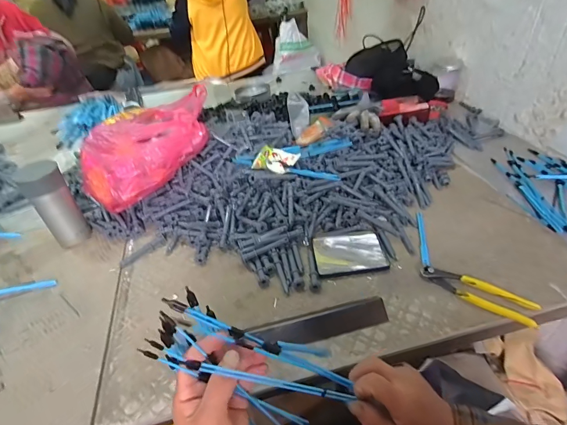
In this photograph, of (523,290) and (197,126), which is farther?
(197,126)

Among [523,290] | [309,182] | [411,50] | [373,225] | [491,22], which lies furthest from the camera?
[411,50]

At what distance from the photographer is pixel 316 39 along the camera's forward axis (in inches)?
83.33

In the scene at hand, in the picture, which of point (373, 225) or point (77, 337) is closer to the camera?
point (77, 337)

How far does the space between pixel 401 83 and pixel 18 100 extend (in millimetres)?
1484

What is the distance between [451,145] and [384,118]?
0.18 metres

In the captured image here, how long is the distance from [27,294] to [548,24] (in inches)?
46.72

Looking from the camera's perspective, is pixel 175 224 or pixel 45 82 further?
pixel 45 82

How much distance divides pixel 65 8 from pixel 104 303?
1822 millimetres

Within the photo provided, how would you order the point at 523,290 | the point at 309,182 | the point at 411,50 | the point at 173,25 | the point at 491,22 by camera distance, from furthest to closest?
the point at 173,25 > the point at 411,50 > the point at 491,22 > the point at 309,182 > the point at 523,290

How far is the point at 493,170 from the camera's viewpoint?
2.546 feet

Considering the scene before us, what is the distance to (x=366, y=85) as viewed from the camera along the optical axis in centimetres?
110.4

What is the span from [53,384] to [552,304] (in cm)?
72.8

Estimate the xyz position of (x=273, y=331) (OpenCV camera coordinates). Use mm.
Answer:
(-14, 175, 496)

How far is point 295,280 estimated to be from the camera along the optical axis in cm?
57.6

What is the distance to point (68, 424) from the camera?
0.44 meters

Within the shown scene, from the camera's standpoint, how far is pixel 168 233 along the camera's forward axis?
698 mm

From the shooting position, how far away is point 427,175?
76.3 cm

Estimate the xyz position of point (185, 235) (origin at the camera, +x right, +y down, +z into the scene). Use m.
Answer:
(-0.199, 0.046, 0.682)

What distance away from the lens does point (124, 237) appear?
0.70 m

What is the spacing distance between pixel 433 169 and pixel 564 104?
306 mm

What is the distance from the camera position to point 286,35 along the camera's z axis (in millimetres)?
2004

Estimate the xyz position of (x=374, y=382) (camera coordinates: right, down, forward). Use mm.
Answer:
(89, 166, 330)
